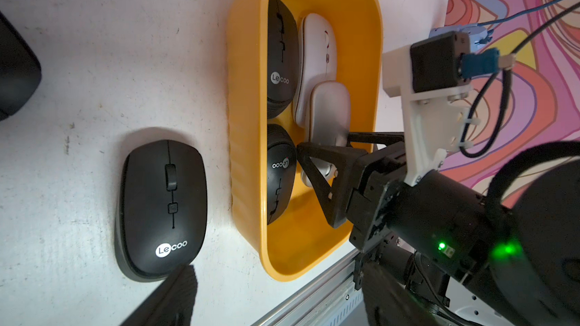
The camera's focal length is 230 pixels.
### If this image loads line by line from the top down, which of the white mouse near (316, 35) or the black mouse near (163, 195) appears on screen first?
the white mouse

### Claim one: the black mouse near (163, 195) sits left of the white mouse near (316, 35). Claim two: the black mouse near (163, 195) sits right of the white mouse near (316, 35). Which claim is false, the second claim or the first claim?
the second claim

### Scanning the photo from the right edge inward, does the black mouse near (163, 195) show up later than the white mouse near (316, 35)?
yes

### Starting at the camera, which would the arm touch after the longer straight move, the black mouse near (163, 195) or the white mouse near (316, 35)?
the white mouse

